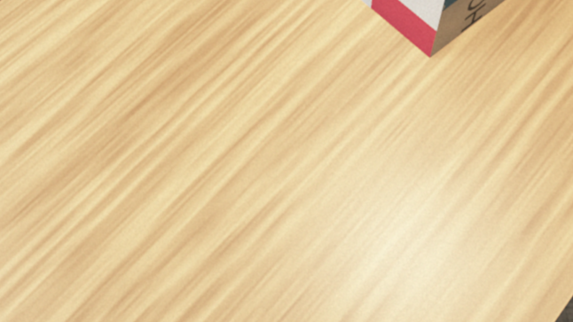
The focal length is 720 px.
[request] Tell me the distance between the camera and the surface at (51, 312). No need to be exact.
[reply] 244 millimeters.
[request] What's the distance to the surface at (177, 278) from the camera position? No need to be exact.
[reply] 249 millimeters.
[request] What is the distance between the camera and the surface at (553, 70)? No need to be exact.
[reply] 285 millimeters.
[request] Is the distance from the camera to the surface at (98, 72) greater than the distance to the surface at (476, 265)?
[reply] Yes.
[request] Estimate depth: the surface at (37, 192). No need to be exact.
[reply] 266 millimeters.
[request] What's the camera depth reading for the surface at (304, 261)? No need to be exact.
[reply] 250 millimeters.
[request] The surface at (98, 72) from the surface at (51, 312), distance? No need to be exact.
[reply] 99 millimeters.
